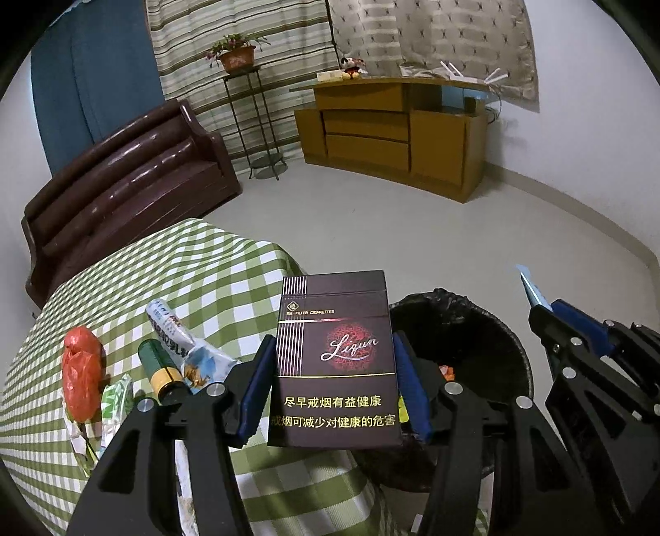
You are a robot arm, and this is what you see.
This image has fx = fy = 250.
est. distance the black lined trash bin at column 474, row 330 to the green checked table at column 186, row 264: 0.335 metres
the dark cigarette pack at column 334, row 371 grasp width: 0.049 metres
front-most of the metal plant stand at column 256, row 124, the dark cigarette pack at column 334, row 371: the dark cigarette pack
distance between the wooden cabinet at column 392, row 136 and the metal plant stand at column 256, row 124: 1.137 metres
